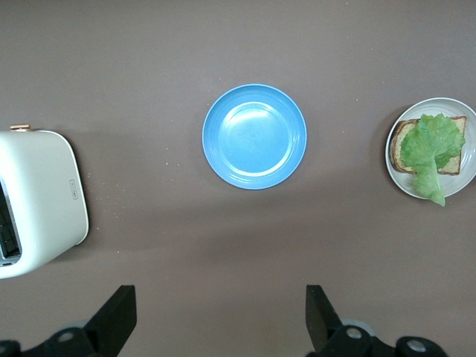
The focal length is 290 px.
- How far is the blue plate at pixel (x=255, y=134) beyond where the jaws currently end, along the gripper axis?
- 0.41 metres
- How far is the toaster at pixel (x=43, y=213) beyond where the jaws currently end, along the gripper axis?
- 0.28 metres
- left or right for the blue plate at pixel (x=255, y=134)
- Right
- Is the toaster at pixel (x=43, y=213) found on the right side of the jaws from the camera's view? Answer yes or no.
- No
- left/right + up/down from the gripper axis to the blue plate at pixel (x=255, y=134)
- Right by 0.04 metres, up by 0.12 metres
